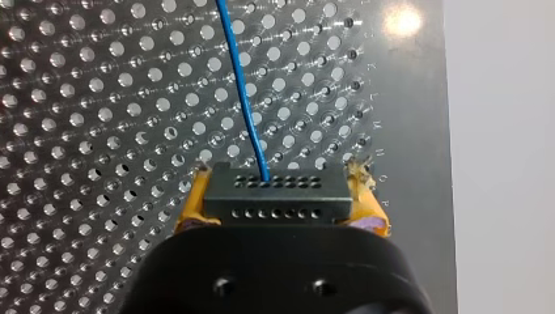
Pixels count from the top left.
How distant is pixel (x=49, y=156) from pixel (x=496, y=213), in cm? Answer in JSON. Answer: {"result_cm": 36.2}
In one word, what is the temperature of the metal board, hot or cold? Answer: Unknown; I can't tell the board's temperature from a photo.
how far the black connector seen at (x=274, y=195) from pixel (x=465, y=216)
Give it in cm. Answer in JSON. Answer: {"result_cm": 28.5}
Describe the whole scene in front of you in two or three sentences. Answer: My gripper, with orange-yellow pads on its fingers, is holding a dark grey block with two rows of holes, and a blue wire runs up from it. Behind it is a shiny metal board covered in a grid of round holes, with letters marked along its right side. A plain pale surface is visible beyond the board's right edge.
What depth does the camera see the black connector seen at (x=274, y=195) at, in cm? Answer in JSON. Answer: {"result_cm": 11.0}
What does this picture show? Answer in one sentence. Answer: It shows a gripper holding a dark grey block with rows of holes and a blue wire, in front of a perforated metal board.
